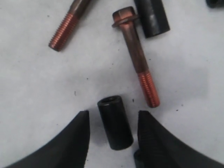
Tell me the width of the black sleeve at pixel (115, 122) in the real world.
16 millimeters
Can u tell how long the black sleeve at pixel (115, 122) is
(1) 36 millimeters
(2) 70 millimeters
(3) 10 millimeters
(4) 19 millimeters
1
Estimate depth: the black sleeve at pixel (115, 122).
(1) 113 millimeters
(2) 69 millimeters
1
